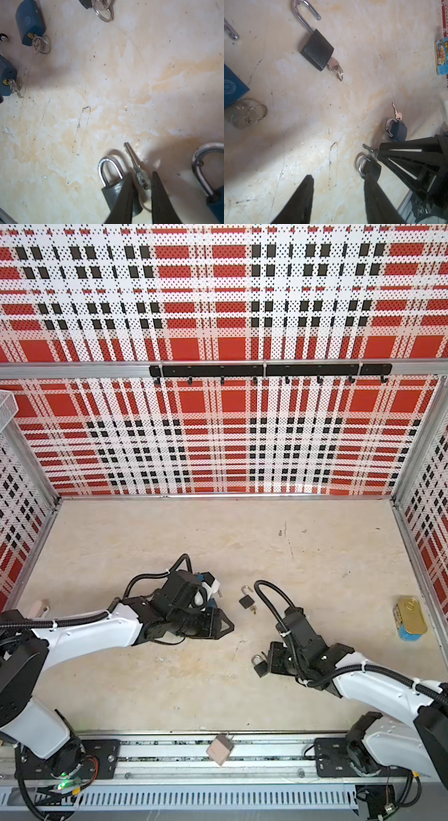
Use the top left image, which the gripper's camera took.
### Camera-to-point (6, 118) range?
26.3 cm

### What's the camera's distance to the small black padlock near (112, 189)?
11.2 cm

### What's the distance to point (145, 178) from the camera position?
10.3 cm

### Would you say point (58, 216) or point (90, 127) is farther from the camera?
point (58, 216)

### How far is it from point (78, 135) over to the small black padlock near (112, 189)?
6.6 cm

